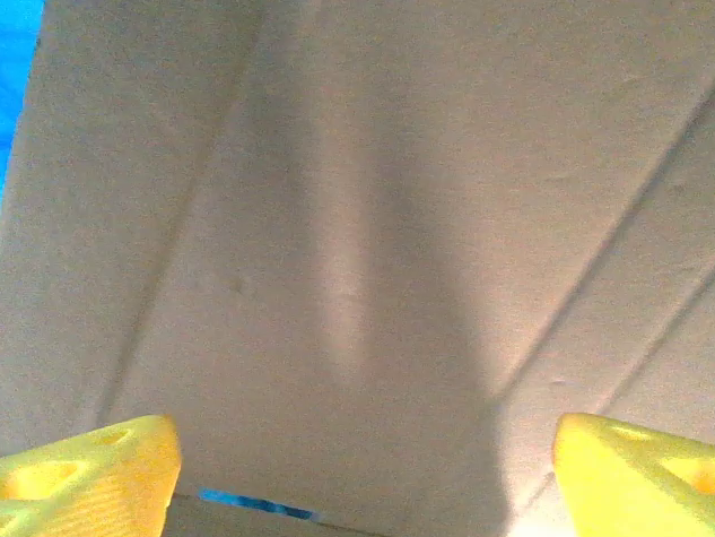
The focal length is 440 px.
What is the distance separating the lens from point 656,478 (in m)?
0.063

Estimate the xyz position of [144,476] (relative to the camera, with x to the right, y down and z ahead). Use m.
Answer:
(-0.039, 0.038, 0.080)

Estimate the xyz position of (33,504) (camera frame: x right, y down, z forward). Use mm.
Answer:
(-44, 32, 59)

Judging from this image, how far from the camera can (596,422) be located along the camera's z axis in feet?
0.271

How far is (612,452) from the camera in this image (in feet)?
0.237

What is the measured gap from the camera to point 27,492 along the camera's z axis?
0.072 metres

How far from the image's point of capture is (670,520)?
0.060 m

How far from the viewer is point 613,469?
7.2 centimetres

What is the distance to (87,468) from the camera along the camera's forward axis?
0.223 feet

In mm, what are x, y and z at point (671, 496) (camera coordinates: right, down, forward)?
(43, 31, 59)

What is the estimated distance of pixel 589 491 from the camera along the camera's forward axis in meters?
0.080

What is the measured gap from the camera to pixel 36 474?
71mm
